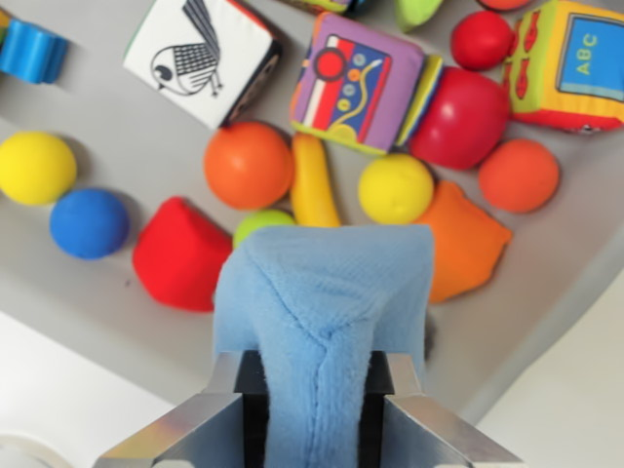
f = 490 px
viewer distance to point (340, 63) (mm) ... 346
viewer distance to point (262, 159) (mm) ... 383
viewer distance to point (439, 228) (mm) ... 418
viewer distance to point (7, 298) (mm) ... 416
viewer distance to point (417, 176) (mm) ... 398
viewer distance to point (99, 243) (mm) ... 416
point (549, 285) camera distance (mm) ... 377
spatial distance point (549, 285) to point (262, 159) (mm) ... 239
